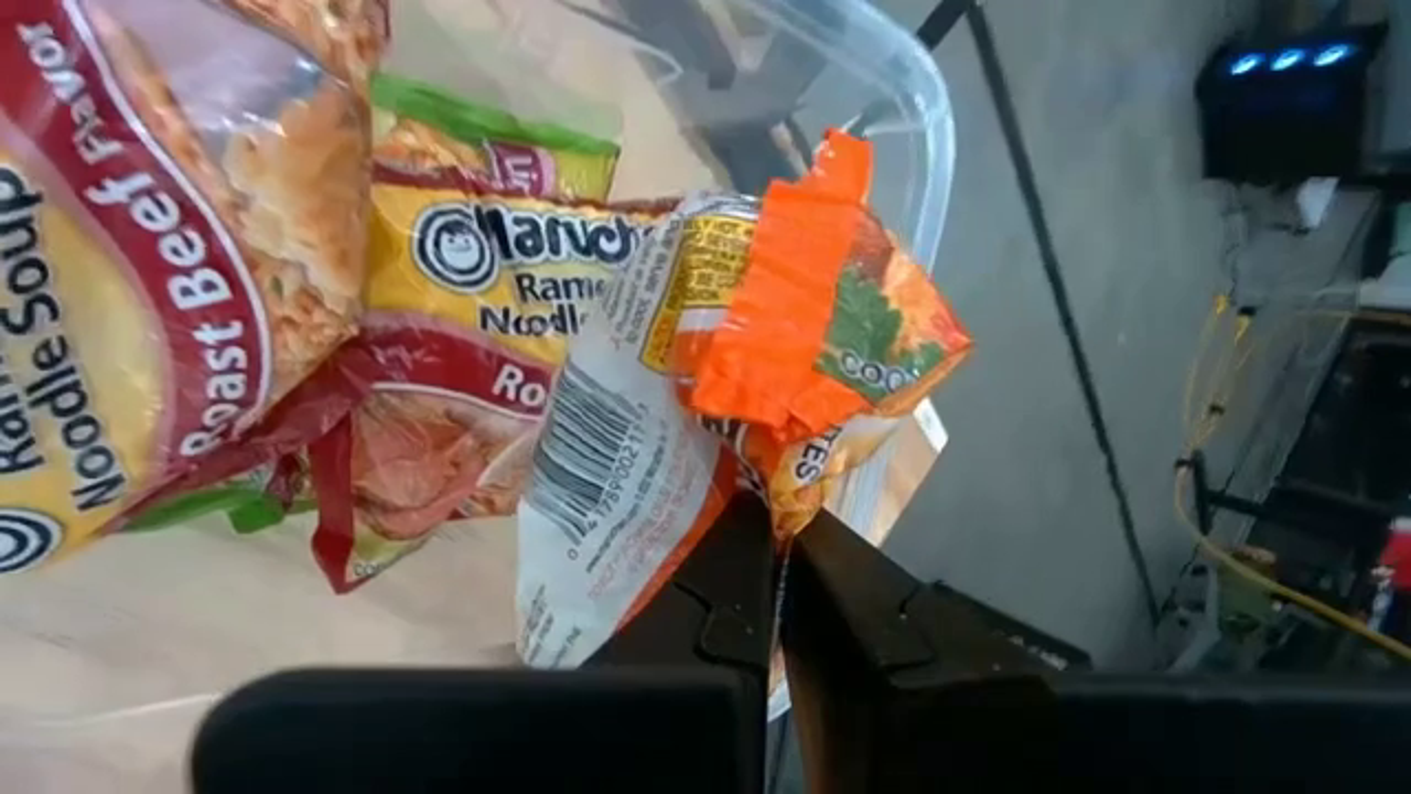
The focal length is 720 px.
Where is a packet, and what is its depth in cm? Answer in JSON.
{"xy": [772, 323], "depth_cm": 9.6}
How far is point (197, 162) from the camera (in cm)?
12.6
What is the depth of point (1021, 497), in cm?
257.4
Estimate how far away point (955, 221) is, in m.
1.949
